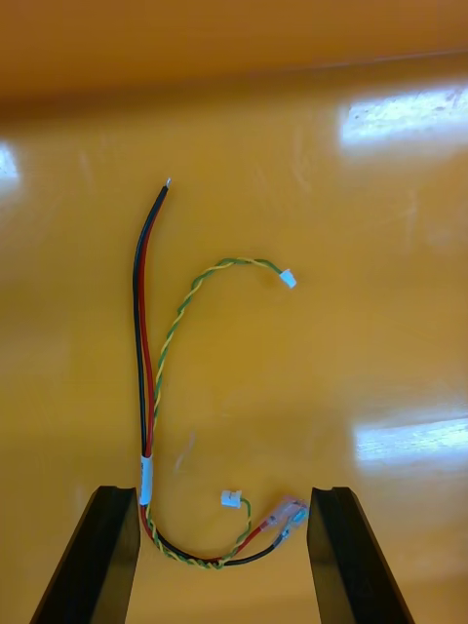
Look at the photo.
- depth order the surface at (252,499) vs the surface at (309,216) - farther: the surface at (252,499)
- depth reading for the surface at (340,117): 12.4 cm
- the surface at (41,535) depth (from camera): 16.6 cm
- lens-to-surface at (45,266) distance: 13.3 cm
